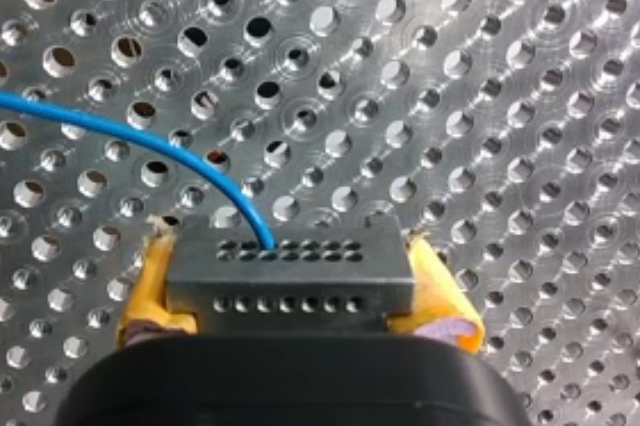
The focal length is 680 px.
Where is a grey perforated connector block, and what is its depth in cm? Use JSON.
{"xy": [326, 283], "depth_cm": 11.7}
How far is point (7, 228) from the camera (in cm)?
22.5
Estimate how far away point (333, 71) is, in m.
0.213
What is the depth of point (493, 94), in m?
0.221
